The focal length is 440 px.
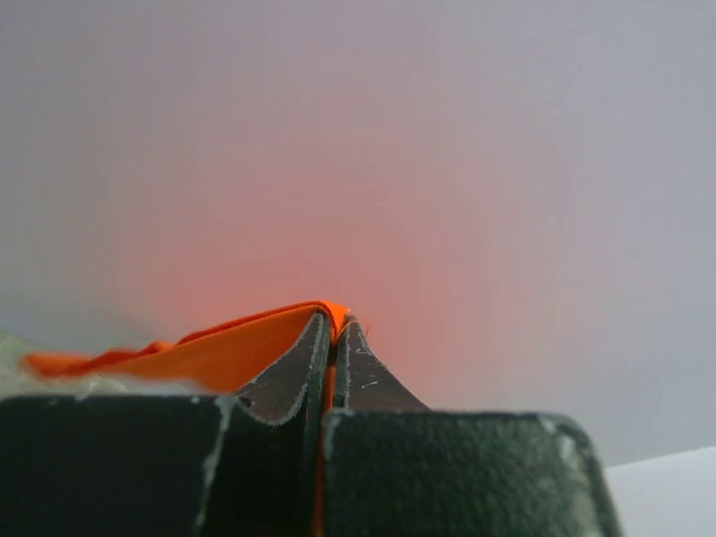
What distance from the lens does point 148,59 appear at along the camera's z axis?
29.3cm

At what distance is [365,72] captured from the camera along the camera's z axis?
0.970 feet

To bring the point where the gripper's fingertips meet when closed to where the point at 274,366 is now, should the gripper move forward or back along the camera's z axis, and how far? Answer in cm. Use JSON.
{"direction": "back", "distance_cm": 5.3}

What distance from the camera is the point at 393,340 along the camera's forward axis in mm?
528

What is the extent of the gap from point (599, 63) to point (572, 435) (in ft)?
1.080

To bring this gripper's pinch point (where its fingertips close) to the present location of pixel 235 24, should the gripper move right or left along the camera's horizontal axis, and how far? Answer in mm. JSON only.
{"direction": "left", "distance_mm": 71}

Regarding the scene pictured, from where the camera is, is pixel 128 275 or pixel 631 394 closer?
pixel 128 275

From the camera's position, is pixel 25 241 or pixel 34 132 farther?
pixel 25 241

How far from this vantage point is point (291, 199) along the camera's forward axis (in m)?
0.377

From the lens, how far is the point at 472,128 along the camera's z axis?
0.325 metres

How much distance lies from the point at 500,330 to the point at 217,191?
346mm

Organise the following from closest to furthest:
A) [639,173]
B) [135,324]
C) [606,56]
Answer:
[606,56] → [639,173] → [135,324]

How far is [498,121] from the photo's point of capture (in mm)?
320

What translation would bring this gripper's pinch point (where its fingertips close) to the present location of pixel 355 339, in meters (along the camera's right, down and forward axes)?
(0.006, 0.000, -0.033)

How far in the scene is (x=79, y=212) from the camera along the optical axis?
390mm

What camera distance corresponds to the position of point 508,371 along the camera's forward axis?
0.575 meters

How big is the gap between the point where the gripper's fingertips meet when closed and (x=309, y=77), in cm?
21.5

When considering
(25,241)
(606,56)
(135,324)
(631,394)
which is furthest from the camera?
(631,394)

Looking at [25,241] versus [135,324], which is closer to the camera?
[25,241]

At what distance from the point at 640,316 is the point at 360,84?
1.340ft

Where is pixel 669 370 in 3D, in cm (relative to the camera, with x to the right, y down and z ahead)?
(41.3, 13.1, 57.1)

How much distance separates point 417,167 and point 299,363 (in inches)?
11.05

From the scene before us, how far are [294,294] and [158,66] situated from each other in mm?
248

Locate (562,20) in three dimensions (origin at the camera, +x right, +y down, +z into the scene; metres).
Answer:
(0.128, -0.156, 0.269)

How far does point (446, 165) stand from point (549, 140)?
0.258 ft

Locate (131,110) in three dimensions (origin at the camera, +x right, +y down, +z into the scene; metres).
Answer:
(-0.166, -0.119, 0.320)

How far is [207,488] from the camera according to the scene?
3.4 cm
